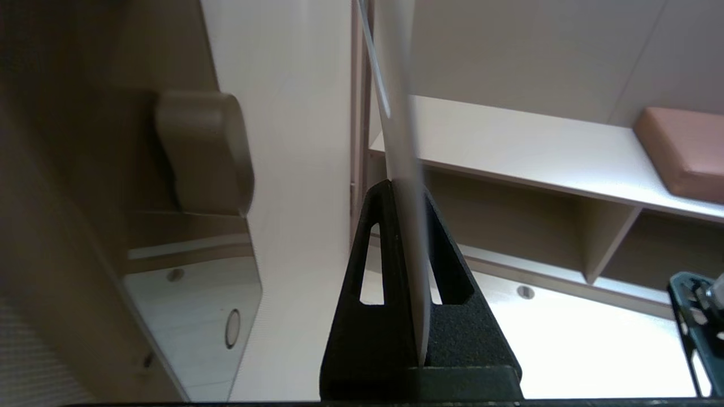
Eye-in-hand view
From where the picture was taken, point x=581, y=231 is about 1.202 m away.
From where the picture was taken, point x=446, y=16 is about 1.186 m away.
From where the picture was taken, point x=709, y=306 is about 0.531 m away.
